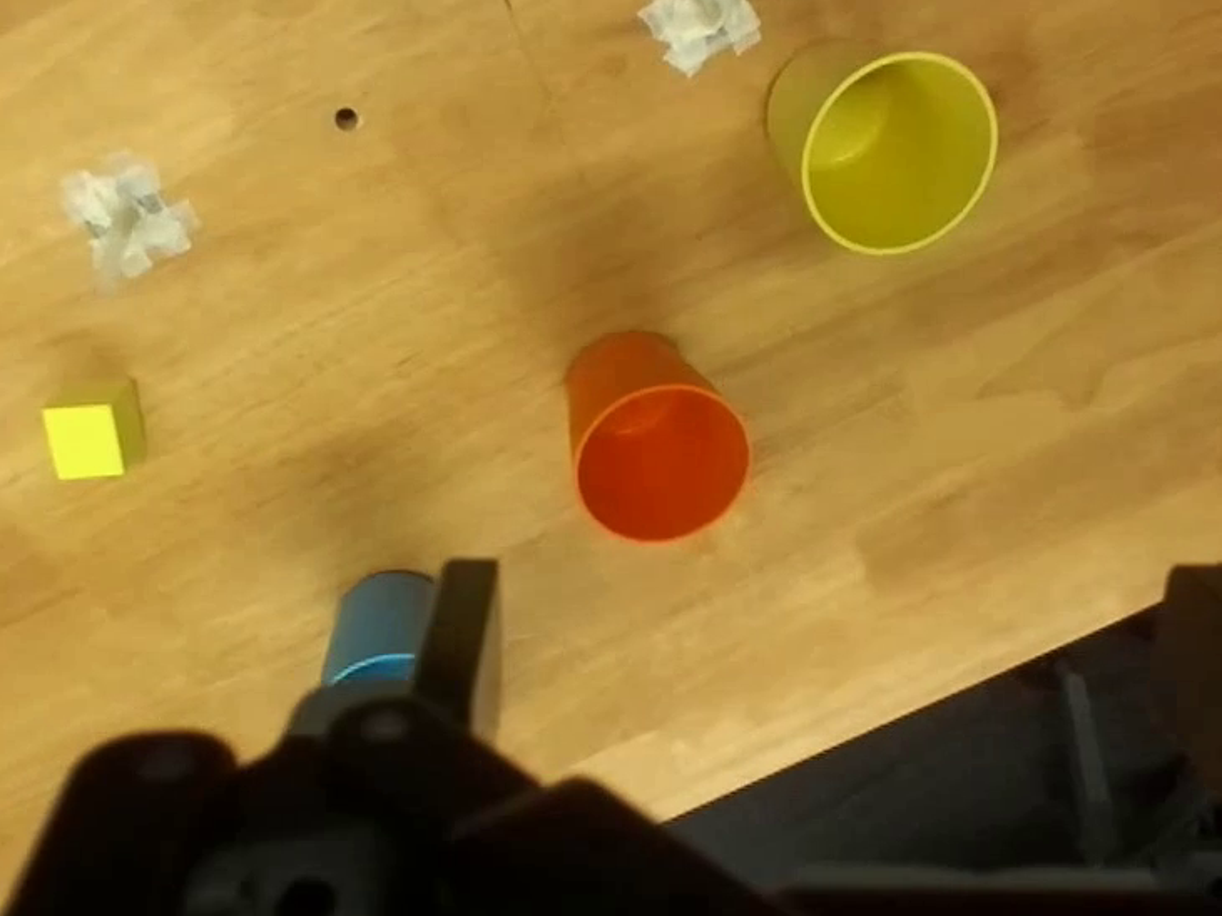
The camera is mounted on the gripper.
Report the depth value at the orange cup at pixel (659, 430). Roughly 0.591 m.
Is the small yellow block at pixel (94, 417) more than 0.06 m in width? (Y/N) N
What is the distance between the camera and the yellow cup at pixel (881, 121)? Close to 0.538 m.
